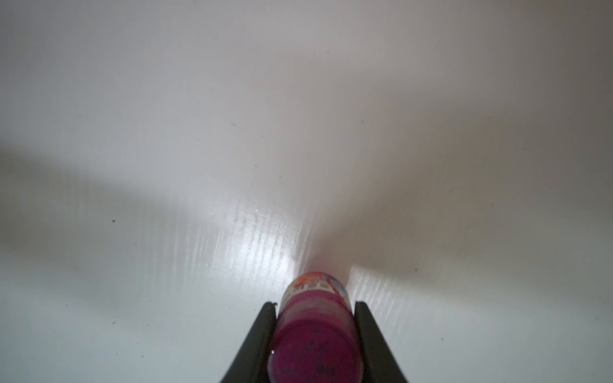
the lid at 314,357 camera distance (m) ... 0.07
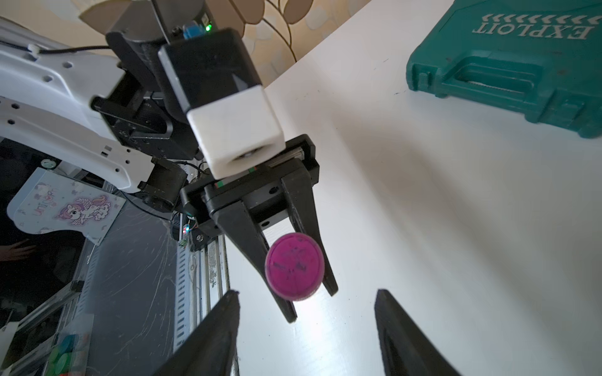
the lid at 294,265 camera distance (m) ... 0.12
